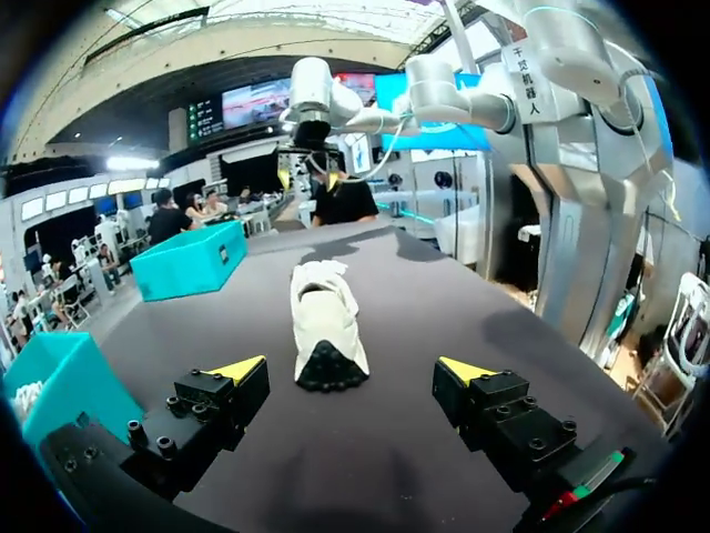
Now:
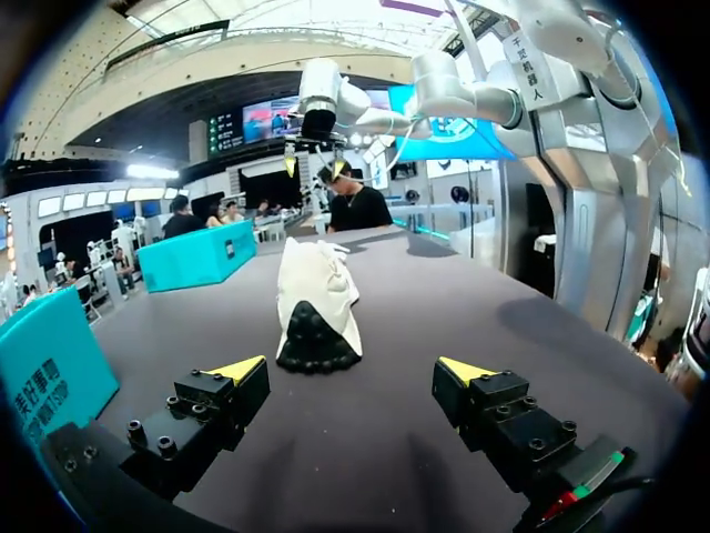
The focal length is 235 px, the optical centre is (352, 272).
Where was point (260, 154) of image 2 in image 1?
[240, 140]
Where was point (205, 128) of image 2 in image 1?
[185, 115]
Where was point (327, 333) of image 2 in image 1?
[343, 362]
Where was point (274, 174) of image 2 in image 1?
[255, 159]
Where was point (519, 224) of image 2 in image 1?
[504, 214]
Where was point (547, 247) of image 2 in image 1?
[531, 237]
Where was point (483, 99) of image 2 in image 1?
[477, 106]
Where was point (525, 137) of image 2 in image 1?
[516, 144]
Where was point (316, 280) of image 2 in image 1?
[333, 320]
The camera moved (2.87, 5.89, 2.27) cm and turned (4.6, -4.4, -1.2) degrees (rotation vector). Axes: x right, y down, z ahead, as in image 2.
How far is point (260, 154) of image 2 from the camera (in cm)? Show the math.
Same point in image 1: (240, 140)
Lens distortion: too large to triangulate
Depth by eye ≈ 504.1 cm
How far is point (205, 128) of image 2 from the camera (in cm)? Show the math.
Same point in image 1: (185, 115)
Lens distortion: too large to triangulate
Depth by eye ≈ 443.9 cm
